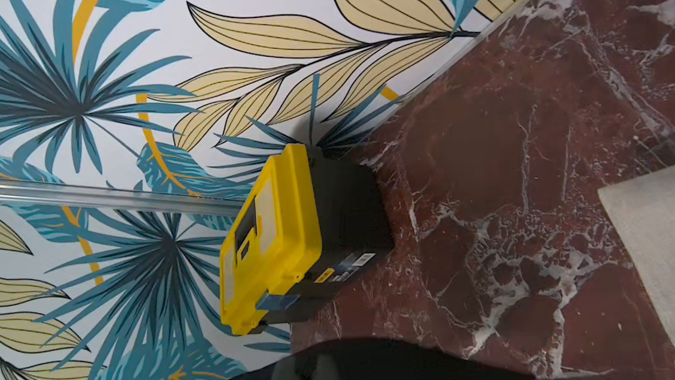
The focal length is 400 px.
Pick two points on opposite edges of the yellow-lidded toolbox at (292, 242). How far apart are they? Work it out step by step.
Physical size ~ 21.4 cm
Opposite edges: (250, 192), (335, 293)
Size in the image = sqrt((335 - 250)**2 + (293 - 192)**2) = 132 px
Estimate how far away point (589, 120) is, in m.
0.367
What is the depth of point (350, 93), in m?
0.629
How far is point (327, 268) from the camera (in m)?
0.604
